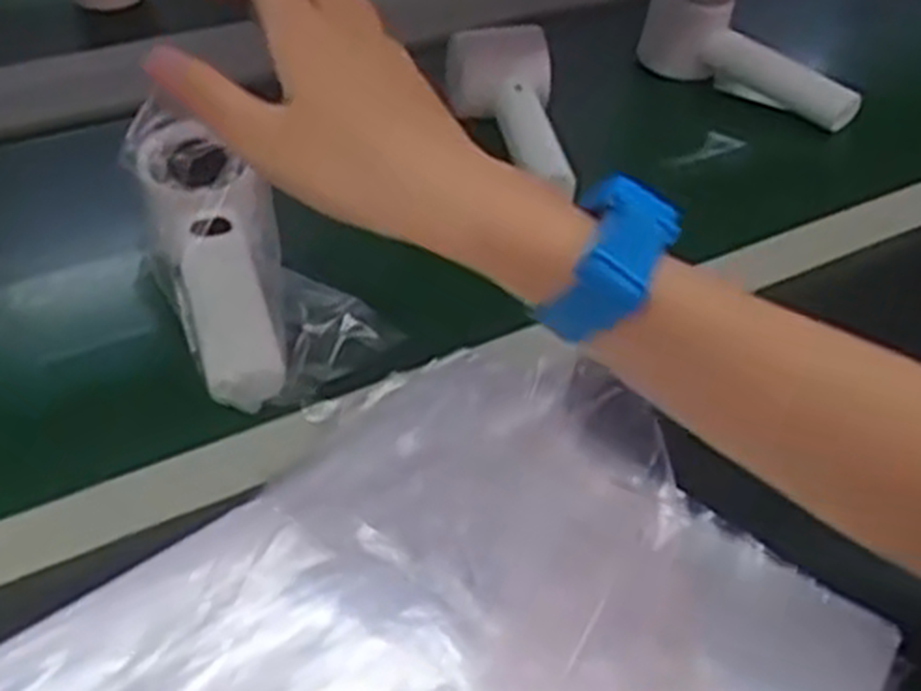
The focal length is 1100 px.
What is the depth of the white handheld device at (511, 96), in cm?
66.4
